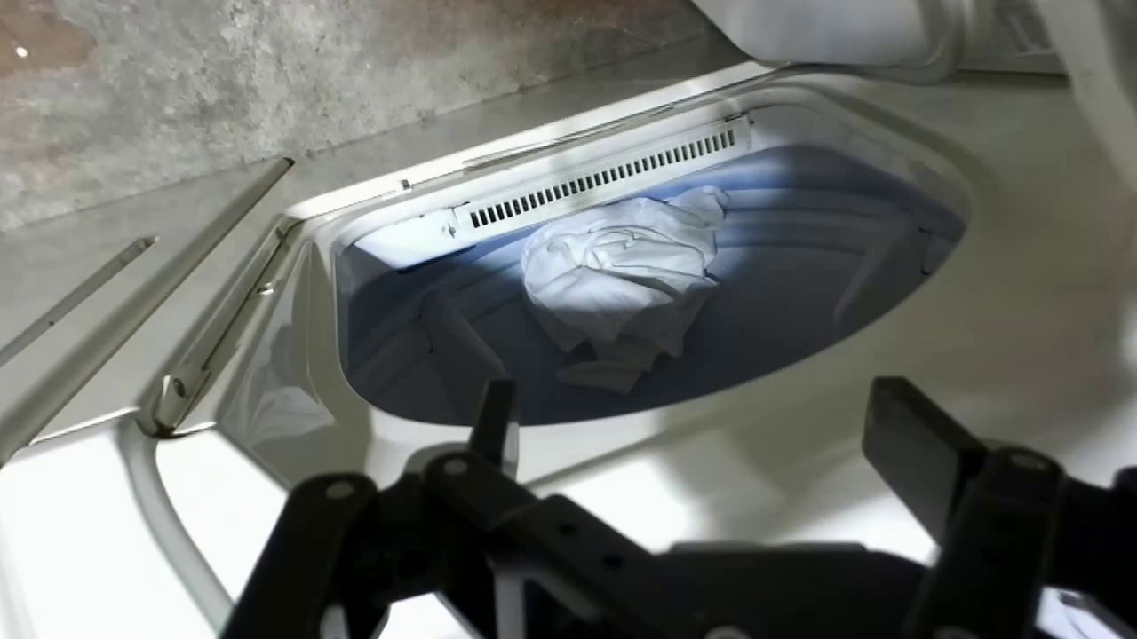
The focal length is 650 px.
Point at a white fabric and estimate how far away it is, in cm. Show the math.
Pixel: (622, 270)
Edges: (537, 319), (709, 275)
Size in pixels = √((709 − 537)² + (319 − 275)²) = 178 px
True size ≈ 22.6 cm
Distance = focal length × true size ÷ size in pixels = 650 × 22.6 ÷ 178 = 82.5 cm
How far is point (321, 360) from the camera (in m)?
0.427
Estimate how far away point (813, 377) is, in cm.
33.5
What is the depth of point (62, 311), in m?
0.463
